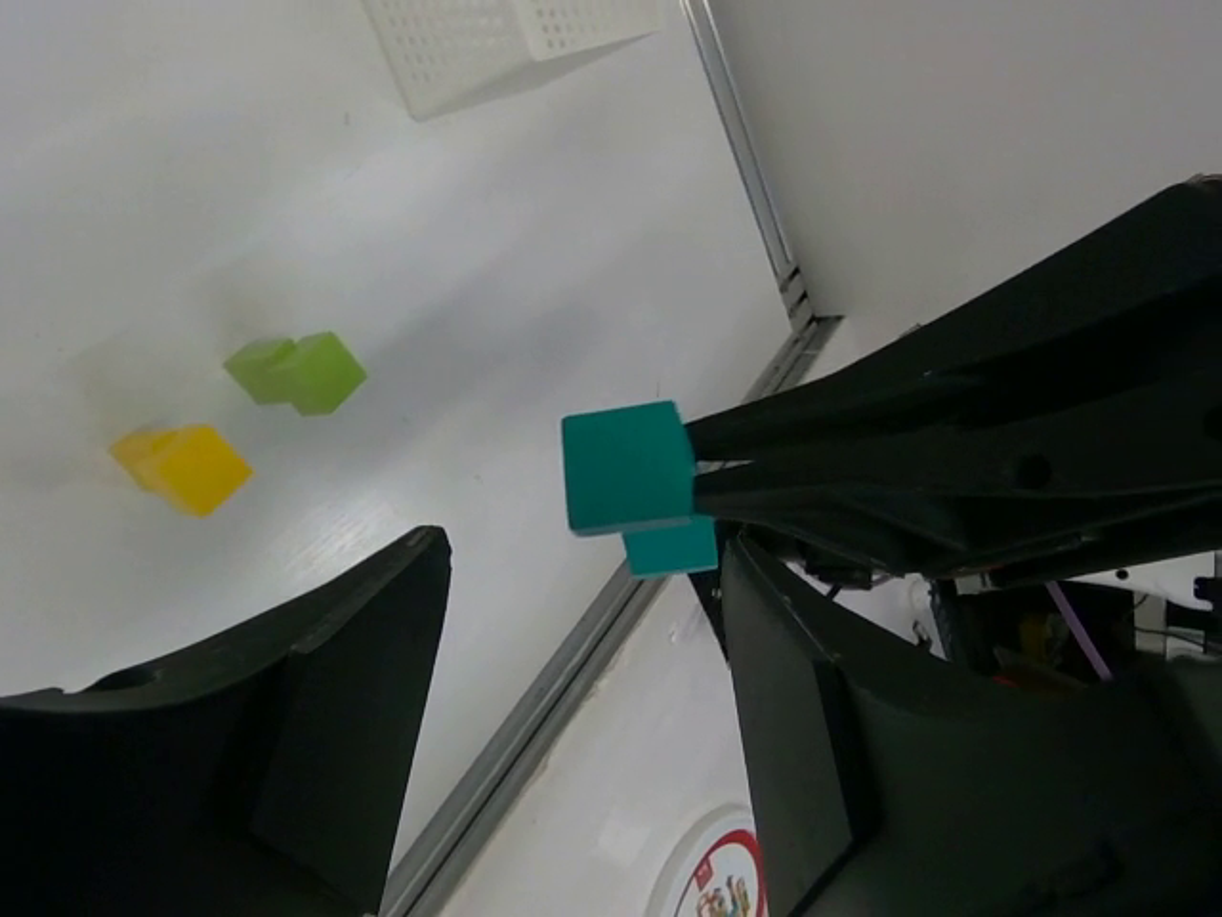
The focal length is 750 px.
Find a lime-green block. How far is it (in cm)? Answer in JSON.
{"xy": [319, 373], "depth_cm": 30.6}
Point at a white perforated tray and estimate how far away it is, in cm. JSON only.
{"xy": [455, 52], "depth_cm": 38.0}
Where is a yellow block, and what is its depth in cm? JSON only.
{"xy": [188, 467], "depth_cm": 27.0}
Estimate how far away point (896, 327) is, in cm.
79.9
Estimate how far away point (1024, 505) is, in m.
0.175
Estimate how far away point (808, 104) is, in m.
0.698
